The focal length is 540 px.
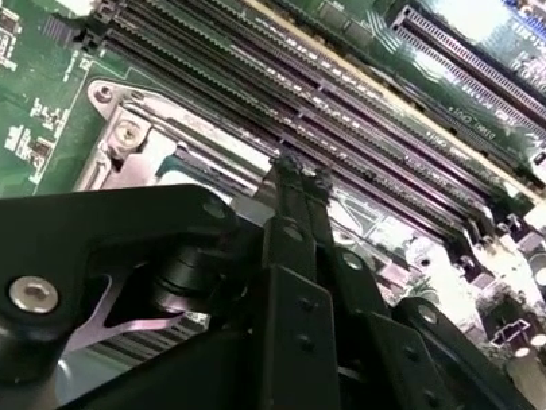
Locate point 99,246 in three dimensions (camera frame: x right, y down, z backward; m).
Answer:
(-0.028, 0.007, -0.085)

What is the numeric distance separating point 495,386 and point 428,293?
10.3 cm

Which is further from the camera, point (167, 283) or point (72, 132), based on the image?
point (72, 132)

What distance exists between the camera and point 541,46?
154mm

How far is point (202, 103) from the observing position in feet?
0.53

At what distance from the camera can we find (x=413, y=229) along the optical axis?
187 mm

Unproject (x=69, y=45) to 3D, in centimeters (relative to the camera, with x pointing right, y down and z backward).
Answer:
(-5.3, -4.1, -13.8)

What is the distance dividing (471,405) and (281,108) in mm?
97

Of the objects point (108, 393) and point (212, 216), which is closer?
point (108, 393)

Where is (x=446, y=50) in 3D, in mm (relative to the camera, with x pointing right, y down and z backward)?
(46, -40, -144)

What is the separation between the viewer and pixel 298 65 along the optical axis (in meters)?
0.15

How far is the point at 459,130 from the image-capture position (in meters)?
0.17

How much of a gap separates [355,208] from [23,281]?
0.13 metres

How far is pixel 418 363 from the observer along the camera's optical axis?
0.294 feet

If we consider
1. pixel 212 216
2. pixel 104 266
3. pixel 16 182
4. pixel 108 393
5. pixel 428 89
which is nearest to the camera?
pixel 108 393

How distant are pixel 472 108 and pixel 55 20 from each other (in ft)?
0.39

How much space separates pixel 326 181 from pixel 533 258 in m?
0.09

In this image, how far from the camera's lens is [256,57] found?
15.3 centimetres

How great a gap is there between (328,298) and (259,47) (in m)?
0.08

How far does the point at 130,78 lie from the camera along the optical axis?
0.530 feet

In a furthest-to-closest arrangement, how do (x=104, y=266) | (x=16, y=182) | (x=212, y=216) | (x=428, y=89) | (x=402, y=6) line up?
(x=16, y=182)
(x=428, y=89)
(x=402, y=6)
(x=212, y=216)
(x=104, y=266)

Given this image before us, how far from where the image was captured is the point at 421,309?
0.12m

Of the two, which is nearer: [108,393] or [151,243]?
[108,393]
